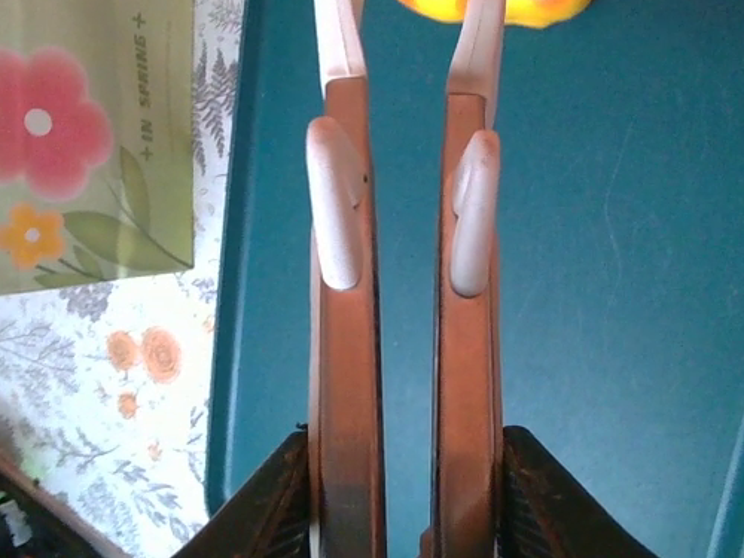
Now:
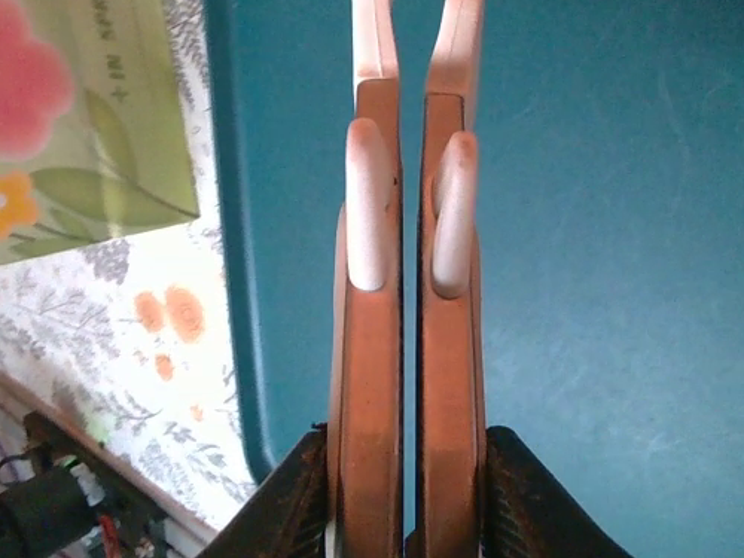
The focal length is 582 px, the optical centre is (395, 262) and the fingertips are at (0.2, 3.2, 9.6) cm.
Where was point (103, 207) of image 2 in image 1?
[116, 250]
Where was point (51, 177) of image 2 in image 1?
[79, 219]
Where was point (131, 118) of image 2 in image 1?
[152, 175]
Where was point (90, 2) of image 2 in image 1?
[135, 74]
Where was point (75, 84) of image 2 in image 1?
[113, 141]
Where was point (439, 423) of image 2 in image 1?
[456, 421]
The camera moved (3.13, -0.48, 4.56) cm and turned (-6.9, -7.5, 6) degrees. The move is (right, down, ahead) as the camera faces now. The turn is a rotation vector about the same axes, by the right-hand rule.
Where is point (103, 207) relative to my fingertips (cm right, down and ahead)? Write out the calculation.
In image 1: (116, 250)
Lens distortion: small
With the camera's turn undone = (116, 250) rotated by (6.9, 7.5, -6) degrees = (200, 206)
Shift in x = 200 - 103 = 97 px
Pixels from centre = 200 - 395 = -195 px
Depth = (focal length * move right - pixels from centre * move ahead) / shift = (582 * 3.13 - (-195) * 4.56) / 97 = (1821.66 - (-889.2)) / 97 = 2710.86 / 97 = 27.9 cm
Right of the camera = (x - centre x) * depth / focal length = (103 - 395) * 27.9 / 582 = -14.0 cm
Down from the camera = (y - centre y) * depth / focal length = (207 - 262) * 27.9 / 582 = -2.6 cm
From the fingertips = (right, down, depth) - fingertips = (-14.0, -2.6, 27.9) - (0.2, 3.2, 9.6) = (-14.2, -5.8, 18.3) cm
Between the fingers? no
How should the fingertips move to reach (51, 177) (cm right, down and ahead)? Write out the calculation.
In image 1: (79, 219)
Lens distortion: small
With the camera's turn undone = (79, 219) rotated by (6.9, 7.5, -6) degrees = (162, 180)
Shift in x = 162 - 51 = 111 px
Pixels from centre = 162 - 395 = -233 px
Depth = (focal length * move right - pixels from centre * move ahead) / shift = (582 * 3.13 - (-233) * 4.56) / 111 = (1821.66 - (-1062.48)) / 111 = 2884.14 / 111 = 26.0 cm
Right of the camera: about -15.6 cm
Down from the camera: about -3.8 cm
From the fingertips = (right, down, depth) - fingertips = (-15.6, -3.8, 26.0) - (0.2, 3.2, 9.6) = (-15.8, -7.0, 16.4) cm
Between the fingers? no
